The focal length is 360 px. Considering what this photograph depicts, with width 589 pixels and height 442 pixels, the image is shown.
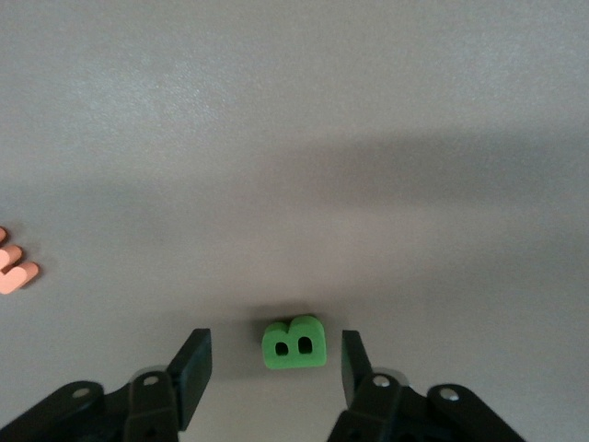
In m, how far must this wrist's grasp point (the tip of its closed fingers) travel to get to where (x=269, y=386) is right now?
0.038

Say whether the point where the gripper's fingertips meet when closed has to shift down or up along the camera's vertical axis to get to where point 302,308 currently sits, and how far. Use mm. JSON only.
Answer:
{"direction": "up", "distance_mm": 21}

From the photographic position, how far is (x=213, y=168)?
16.3 cm

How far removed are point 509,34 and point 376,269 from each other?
113 millimetres

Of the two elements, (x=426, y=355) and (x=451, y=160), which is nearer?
(x=451, y=160)

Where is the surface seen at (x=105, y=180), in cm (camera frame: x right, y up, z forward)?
(-9.1, 2.1, 16.8)

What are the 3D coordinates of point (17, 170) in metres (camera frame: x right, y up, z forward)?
(-0.134, 0.026, 0.169)

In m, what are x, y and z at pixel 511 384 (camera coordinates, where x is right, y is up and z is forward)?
(0.111, -0.083, 0.183)

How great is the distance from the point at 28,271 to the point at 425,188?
197 mm

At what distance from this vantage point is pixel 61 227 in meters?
0.175

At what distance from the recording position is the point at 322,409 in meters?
0.194

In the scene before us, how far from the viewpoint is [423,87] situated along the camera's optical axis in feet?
0.490

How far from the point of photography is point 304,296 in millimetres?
177

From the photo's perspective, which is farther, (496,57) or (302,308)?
(302,308)

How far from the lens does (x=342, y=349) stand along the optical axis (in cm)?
15.2

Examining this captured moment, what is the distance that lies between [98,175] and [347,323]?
14.0 cm

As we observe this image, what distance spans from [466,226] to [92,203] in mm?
177

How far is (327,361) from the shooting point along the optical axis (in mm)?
186

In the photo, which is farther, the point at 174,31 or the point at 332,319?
the point at 332,319

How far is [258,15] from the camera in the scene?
14.6cm

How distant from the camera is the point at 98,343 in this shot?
0.628ft

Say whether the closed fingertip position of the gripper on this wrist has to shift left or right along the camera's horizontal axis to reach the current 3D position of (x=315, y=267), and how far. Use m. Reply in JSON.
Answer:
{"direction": "right", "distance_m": 0.019}

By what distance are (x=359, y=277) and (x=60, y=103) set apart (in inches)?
6.28

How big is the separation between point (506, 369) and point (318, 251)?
11.5cm

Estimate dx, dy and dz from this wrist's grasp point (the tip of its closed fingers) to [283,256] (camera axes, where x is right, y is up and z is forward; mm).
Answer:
(4, 47, 8)
